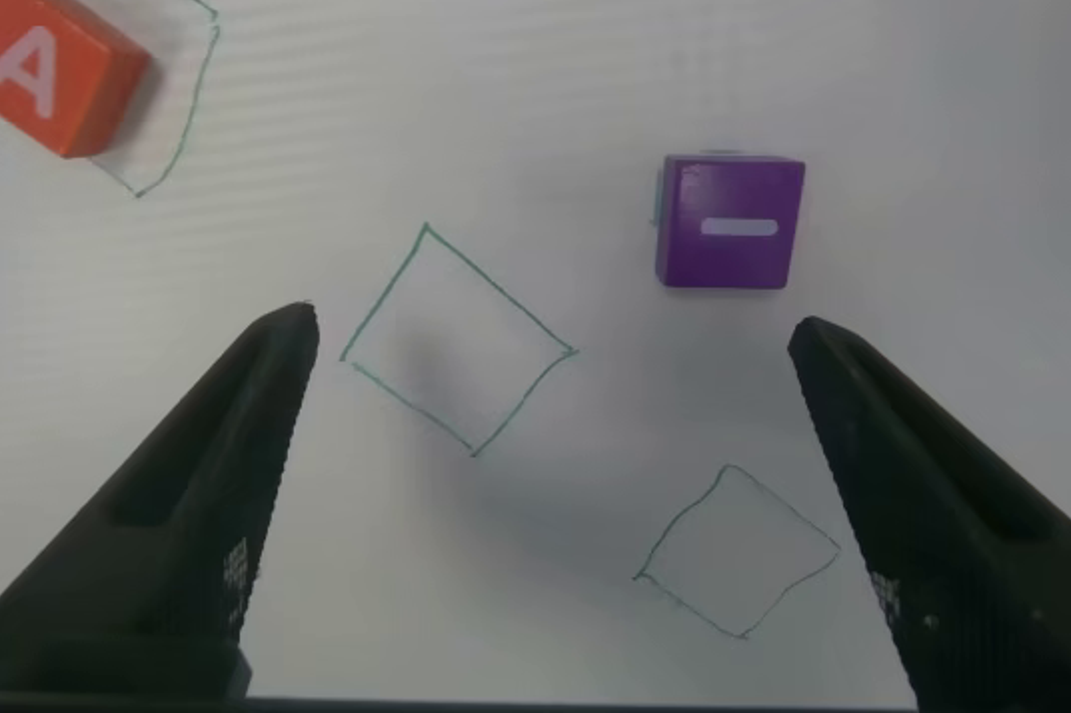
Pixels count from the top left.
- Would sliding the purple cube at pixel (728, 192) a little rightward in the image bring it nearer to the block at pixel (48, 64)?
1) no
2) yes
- 1
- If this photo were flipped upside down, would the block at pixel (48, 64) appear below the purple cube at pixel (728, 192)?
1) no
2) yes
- 2
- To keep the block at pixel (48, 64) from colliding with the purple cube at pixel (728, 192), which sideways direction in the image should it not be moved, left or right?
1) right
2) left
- 1
